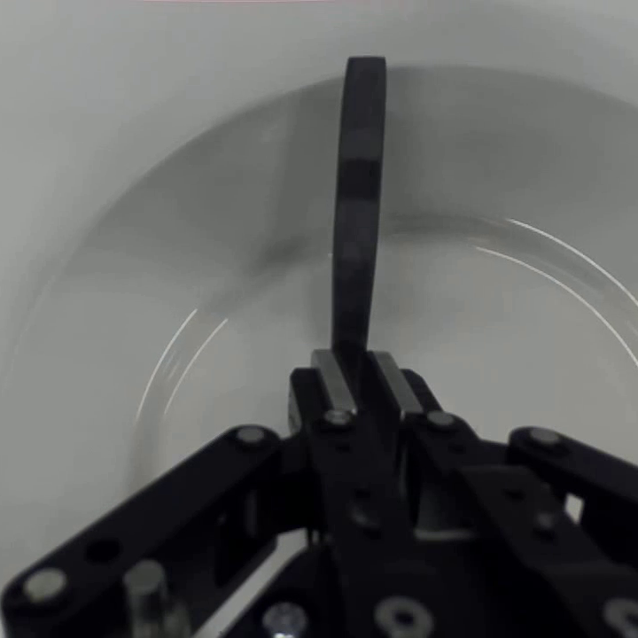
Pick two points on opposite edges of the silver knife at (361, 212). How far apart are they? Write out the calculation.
Real span ≈ 1.2 cm
Edges: (334, 211), (379, 214)
Apparent span = sqrt((379 - 334)^2 + (214 - 211)^2) = 45 px
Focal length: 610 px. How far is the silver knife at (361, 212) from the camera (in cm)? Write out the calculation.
Distance = focal length * real span / apparent span = 610 * 1.2 / 45 = 16.3 cm
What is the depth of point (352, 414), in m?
0.126
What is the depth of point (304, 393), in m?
0.143
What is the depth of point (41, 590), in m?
0.080
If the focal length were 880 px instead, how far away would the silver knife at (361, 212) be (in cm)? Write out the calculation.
Distance = focal length * real span / apparent span = 880 * 1.2 / 45 = 23.5 cm
